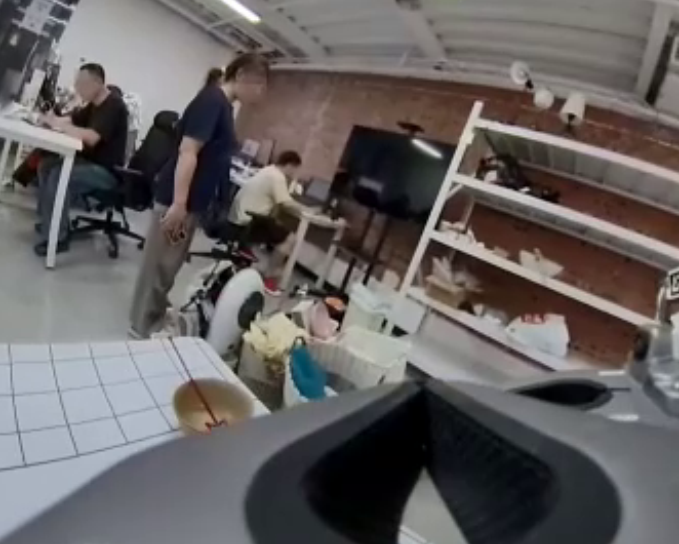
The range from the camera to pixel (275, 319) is 156 centimetres.
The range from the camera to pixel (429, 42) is 244 centimetres.
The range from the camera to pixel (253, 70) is 133 centimetres.
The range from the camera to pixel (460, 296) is 185 centimetres.
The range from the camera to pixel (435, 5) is 200 centimetres.
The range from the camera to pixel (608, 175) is 151 centimetres.
